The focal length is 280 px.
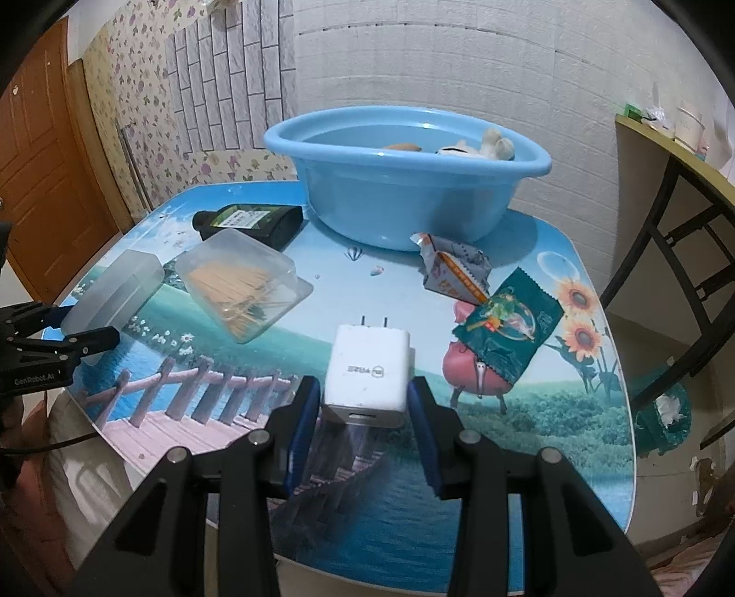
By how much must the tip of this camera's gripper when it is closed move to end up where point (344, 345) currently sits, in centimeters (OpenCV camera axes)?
(-1.1, -1.9, 0.6)

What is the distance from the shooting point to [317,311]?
0.185 m

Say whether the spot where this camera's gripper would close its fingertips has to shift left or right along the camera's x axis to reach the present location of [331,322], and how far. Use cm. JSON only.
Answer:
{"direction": "left", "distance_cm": 2.2}

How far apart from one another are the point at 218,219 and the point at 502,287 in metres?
0.254

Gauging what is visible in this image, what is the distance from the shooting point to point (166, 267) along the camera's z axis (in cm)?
22.9

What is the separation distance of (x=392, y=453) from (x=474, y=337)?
8.4 centimetres

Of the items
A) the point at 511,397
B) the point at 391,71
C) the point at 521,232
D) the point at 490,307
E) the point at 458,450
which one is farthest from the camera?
the point at 391,71

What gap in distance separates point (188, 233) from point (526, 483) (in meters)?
0.356

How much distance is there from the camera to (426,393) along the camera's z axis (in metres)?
0.101

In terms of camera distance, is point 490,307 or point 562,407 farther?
point 490,307

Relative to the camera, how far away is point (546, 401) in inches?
5.31

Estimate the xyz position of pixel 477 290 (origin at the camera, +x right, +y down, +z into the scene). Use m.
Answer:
(0.076, -0.013, 0.179)

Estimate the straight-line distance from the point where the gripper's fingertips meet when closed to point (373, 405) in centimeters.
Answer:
1.5

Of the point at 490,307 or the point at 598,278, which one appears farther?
the point at 598,278

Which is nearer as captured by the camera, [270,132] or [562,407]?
[562,407]

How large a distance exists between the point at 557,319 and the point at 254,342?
208 mm

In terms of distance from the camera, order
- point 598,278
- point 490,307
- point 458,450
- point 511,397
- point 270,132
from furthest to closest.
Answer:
point 598,278 > point 270,132 > point 490,307 > point 511,397 > point 458,450

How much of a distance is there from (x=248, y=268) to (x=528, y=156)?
0.254 meters

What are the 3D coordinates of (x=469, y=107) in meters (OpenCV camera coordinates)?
(0.265, -0.511, 0.542)

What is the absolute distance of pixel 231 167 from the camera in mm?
930

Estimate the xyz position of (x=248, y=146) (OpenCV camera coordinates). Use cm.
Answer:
(-41.8, -59.0, 83.5)

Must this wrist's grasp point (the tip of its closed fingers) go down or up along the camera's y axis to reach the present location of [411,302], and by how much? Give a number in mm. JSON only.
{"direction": "up", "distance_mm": 41}

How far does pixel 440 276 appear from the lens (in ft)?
0.606

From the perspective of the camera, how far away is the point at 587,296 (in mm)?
195

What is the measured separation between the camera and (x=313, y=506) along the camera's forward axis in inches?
4.10

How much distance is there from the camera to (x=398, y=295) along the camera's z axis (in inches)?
7.69

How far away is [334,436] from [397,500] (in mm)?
44
